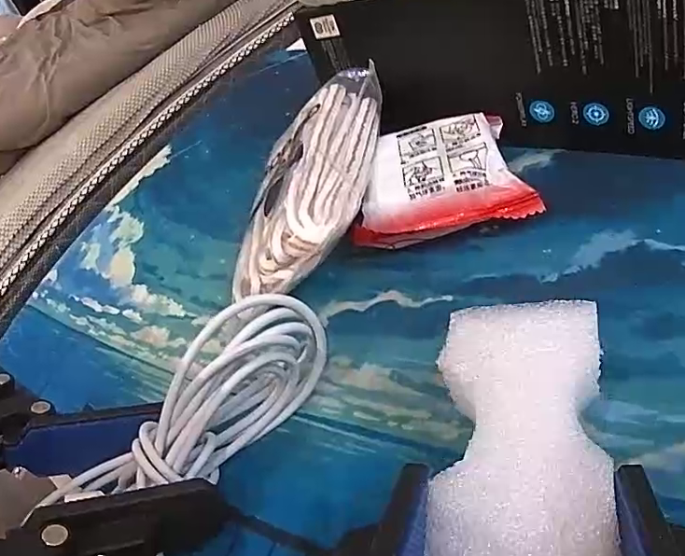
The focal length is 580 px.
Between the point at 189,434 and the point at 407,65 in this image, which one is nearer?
the point at 189,434

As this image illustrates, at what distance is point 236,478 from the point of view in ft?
0.50

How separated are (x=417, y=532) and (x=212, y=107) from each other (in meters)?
0.34

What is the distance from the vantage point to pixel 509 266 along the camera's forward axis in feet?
0.55

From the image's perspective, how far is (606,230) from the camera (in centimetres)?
16.1

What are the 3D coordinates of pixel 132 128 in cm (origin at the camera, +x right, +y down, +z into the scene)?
(-33.1, -22.5, 80.9)

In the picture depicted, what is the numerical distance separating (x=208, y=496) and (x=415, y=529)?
6.1 cm

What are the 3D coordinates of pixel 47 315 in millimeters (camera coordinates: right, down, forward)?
(-162, 15, 279)

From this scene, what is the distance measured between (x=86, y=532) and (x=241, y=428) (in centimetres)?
5.4

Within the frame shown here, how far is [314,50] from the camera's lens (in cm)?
22.4

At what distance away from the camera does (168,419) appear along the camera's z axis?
0.480 feet

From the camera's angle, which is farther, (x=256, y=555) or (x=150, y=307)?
(x=150, y=307)

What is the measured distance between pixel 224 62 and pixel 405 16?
2.644 ft

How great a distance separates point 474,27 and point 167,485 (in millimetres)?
166

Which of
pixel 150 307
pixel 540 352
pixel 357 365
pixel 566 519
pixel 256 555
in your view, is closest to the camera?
pixel 566 519

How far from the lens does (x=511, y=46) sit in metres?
0.18

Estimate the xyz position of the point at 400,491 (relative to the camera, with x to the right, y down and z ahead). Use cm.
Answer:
(0.9, 3.9, 9.9)

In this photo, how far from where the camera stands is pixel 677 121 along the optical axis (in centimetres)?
16.1

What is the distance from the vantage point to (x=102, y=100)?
90.1 centimetres

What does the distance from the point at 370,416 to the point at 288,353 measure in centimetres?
2.8

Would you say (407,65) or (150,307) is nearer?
(407,65)

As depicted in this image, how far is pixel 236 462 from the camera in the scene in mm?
157

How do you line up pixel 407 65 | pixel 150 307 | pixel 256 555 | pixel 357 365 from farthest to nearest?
pixel 150 307
pixel 407 65
pixel 357 365
pixel 256 555
